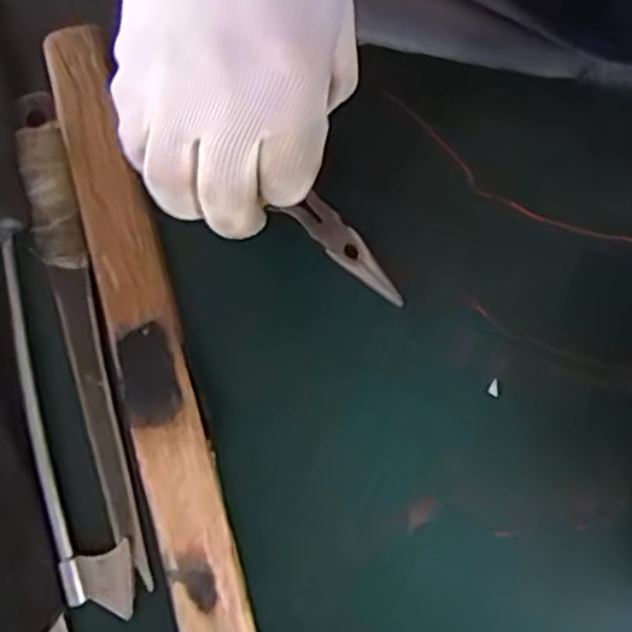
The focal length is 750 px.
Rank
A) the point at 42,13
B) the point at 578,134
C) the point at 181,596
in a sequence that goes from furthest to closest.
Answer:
the point at 42,13 → the point at 578,134 → the point at 181,596

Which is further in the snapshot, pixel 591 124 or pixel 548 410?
pixel 591 124

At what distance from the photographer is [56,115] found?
32.2 cm

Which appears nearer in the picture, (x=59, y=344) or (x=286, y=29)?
(x=286, y=29)

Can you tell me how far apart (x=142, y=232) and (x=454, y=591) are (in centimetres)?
19.9

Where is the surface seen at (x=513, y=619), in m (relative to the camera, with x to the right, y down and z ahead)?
(0.083, 0.122, 0.337)

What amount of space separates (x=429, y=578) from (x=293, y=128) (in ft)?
0.653

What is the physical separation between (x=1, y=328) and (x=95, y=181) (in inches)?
2.77

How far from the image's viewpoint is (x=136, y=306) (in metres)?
0.312

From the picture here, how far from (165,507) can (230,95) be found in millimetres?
162

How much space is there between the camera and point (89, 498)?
1.097 feet

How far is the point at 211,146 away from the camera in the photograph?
10.61 inches

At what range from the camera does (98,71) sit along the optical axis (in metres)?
0.316

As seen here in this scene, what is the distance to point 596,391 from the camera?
34.1 cm

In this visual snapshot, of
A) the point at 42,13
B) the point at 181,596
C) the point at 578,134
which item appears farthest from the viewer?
the point at 42,13

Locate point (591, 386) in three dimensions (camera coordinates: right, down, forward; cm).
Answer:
(12.3, 2.9, 34.1)

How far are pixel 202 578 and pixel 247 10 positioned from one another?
0.704 feet

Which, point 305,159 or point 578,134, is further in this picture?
point 578,134

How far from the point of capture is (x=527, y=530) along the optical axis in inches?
13.40

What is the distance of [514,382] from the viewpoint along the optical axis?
345 mm

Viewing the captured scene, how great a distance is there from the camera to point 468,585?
1.114 feet

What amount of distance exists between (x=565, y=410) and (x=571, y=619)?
8.3 centimetres

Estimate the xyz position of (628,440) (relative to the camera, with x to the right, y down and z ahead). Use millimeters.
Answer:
(137, 51, 338)
